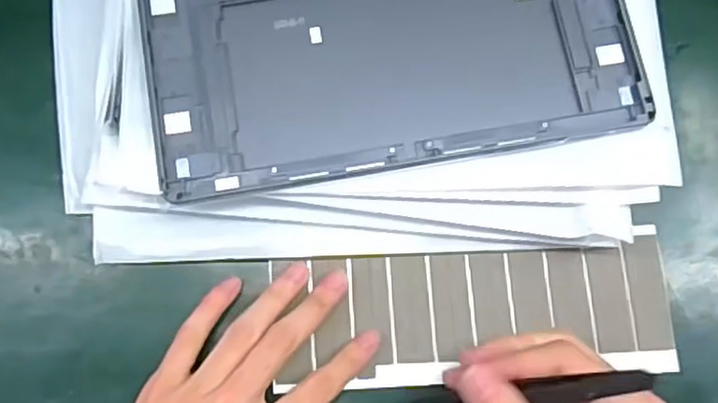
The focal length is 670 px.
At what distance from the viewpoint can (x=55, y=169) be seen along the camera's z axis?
14.40 inches

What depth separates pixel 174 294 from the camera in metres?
0.377

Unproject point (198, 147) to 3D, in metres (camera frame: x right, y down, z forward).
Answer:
(-0.083, -0.028, 0.338)

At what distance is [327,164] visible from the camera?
0.338m

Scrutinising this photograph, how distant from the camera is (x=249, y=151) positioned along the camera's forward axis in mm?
340

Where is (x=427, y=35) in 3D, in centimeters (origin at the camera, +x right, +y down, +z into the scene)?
(3.6, -9.0, 35.7)

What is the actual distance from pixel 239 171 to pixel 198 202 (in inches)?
1.01

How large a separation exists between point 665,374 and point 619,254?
6.8 centimetres

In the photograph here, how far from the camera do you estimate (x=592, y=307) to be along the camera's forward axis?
0.377 metres

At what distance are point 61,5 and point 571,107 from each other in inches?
11.61

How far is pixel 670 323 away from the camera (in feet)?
1.242

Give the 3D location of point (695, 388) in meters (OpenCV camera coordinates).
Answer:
(0.180, 0.100, 0.372)

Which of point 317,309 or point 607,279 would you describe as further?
point 607,279

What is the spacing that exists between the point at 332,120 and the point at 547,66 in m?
0.118

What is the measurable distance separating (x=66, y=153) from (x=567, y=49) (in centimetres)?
28.0

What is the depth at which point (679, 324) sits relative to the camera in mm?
378

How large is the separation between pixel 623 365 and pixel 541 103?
15.0cm

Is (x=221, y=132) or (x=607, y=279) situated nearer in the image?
(x=221, y=132)

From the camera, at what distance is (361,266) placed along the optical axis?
1.217 ft

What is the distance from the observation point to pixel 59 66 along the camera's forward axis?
0.373m
